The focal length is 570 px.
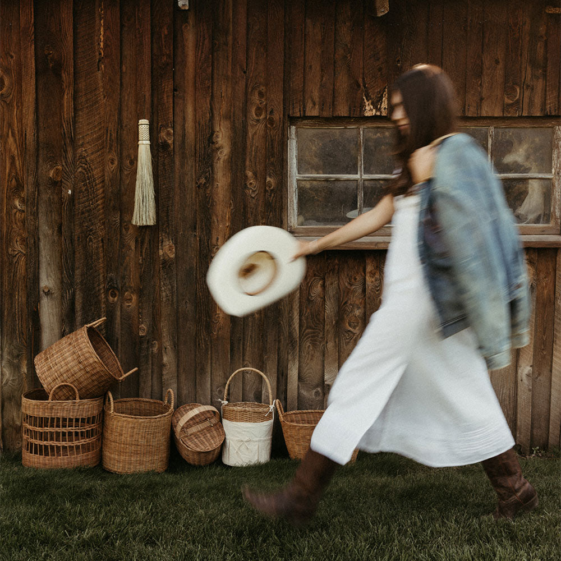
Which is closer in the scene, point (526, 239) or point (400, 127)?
point (400, 127)

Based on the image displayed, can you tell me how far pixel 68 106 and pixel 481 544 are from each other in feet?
11.1

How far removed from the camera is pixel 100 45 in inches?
145

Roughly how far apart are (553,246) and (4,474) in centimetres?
367

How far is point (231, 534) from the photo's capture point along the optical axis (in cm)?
225

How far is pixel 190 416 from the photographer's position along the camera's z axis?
11.7 ft

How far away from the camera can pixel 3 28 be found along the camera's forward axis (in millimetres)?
3660

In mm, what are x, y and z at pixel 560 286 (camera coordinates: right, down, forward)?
(1896, 40, 3846)

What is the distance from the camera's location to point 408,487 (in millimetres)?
2848

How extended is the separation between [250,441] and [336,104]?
88.5 inches

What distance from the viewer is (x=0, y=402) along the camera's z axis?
380 centimetres

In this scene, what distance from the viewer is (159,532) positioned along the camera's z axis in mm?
2330

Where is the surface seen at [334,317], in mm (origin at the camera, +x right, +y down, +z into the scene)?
(368, 250, 3869)

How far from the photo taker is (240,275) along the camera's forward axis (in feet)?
7.87

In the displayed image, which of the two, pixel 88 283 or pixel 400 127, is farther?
pixel 88 283

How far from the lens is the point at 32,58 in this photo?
143 inches

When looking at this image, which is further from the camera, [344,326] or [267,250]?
[344,326]

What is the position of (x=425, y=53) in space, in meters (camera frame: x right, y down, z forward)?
(0.95, -1.49, 3.72)

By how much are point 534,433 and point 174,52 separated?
3.54m

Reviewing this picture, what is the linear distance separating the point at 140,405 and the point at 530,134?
3181 mm

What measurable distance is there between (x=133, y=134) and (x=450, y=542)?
298 centimetres
